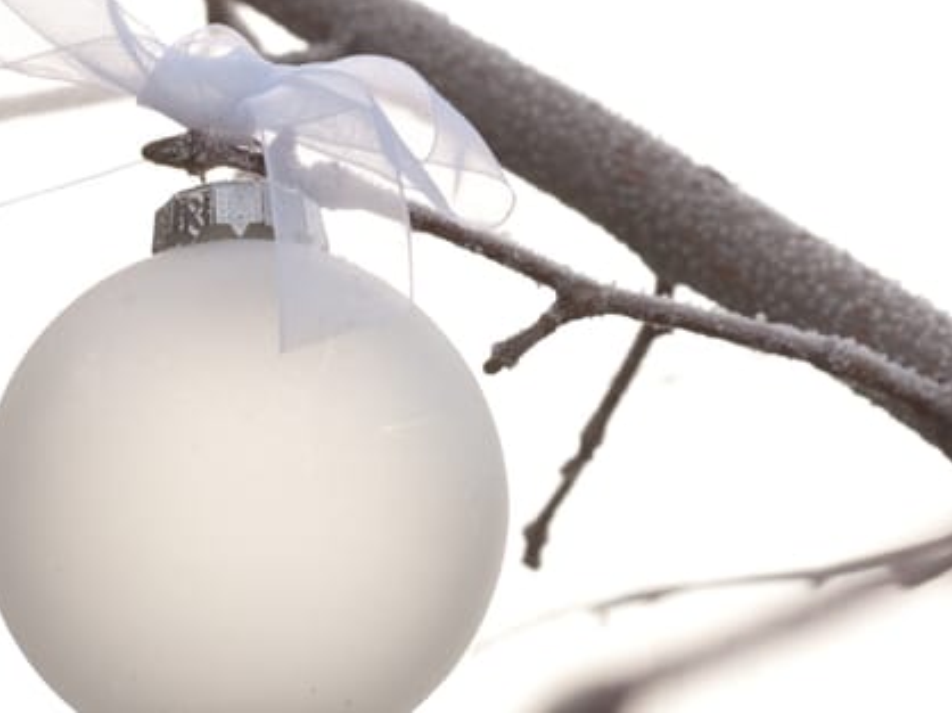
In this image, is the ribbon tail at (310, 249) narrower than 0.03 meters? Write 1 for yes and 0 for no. 1
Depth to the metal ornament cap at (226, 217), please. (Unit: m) 0.355
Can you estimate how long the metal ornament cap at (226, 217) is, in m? 0.022
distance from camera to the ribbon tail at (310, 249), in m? 0.342
